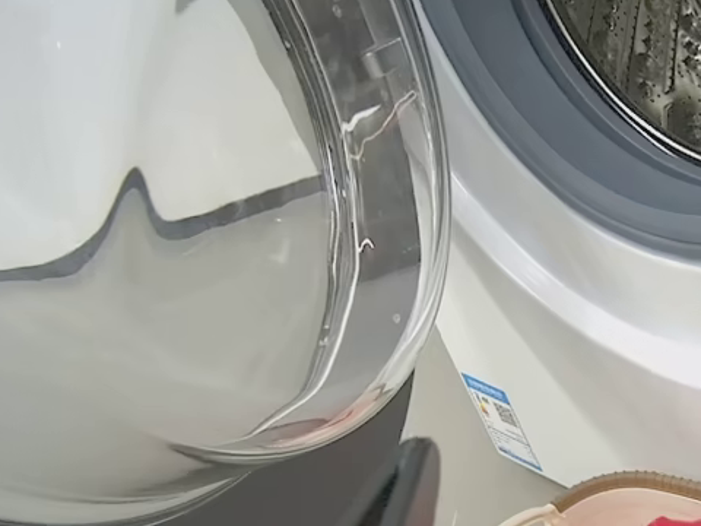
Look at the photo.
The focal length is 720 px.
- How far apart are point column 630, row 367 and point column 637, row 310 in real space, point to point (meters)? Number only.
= 0.038
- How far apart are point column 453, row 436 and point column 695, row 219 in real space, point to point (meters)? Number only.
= 0.495
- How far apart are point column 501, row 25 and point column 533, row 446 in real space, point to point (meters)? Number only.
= 0.366
